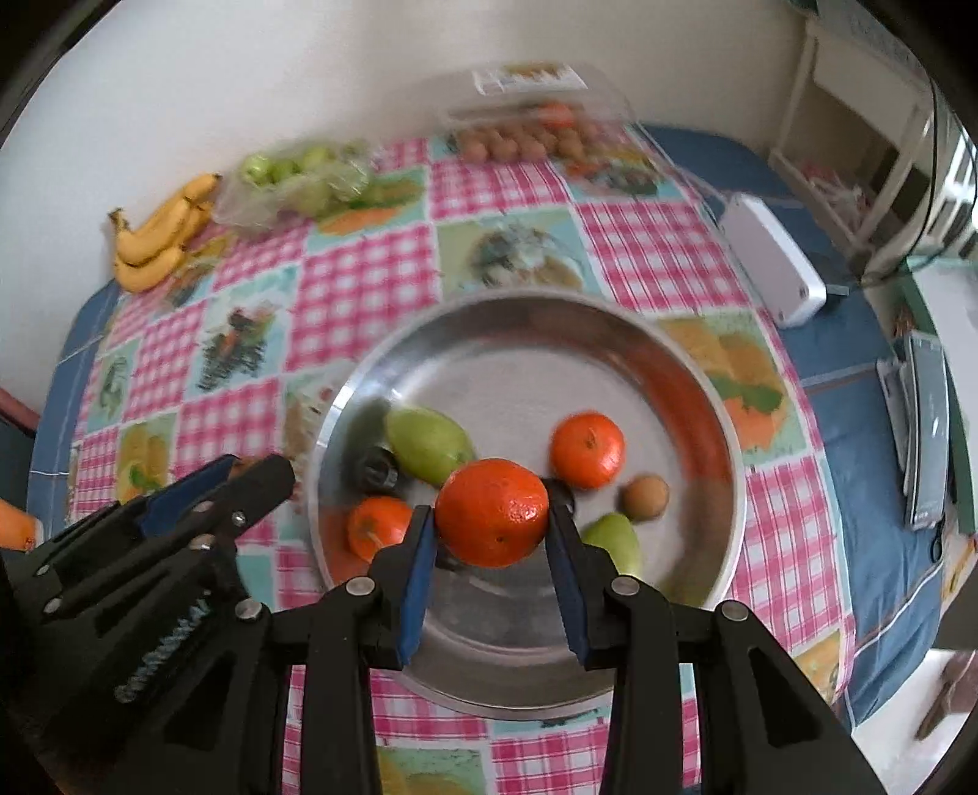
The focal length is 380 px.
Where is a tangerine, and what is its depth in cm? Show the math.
Pixel: (490, 509)
Endpoints: (434, 513), (547, 513)
Size in the image = 547 - 434 = 113 px
Real size: about 3.5 cm
Distance from the camera = focal length * real size / size in the image = 380 * 3.5 / 113 = 11.8 cm
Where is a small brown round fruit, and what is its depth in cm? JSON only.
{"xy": [647, 495], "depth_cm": 17.5}
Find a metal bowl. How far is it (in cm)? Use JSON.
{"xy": [507, 362], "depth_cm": 22.9}
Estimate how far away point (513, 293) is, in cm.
21.2
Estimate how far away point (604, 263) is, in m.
0.255
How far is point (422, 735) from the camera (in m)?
0.153
